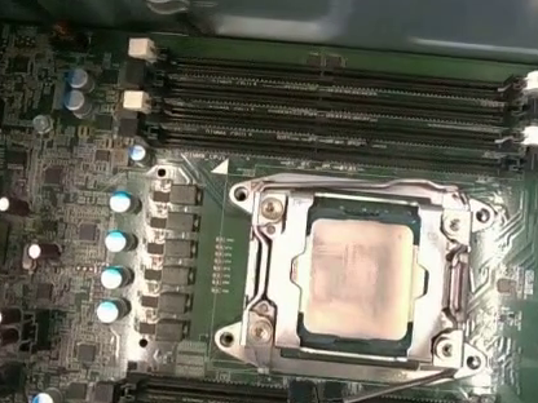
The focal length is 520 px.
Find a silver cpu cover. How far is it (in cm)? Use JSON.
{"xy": [358, 262], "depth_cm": 19.0}
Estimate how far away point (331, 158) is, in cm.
20.0
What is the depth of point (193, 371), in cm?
19.6
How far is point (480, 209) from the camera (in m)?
0.20
